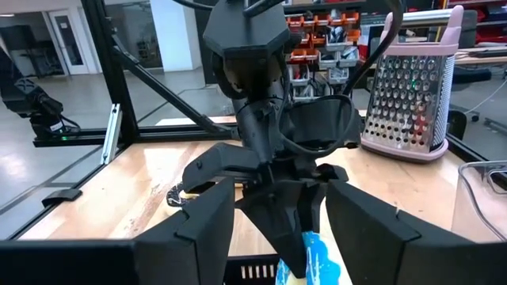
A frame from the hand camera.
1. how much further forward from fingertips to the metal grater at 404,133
It's 13.8 in.
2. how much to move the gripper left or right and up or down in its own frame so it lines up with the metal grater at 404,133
You'd move 10.4 in right and 3.6 in down.
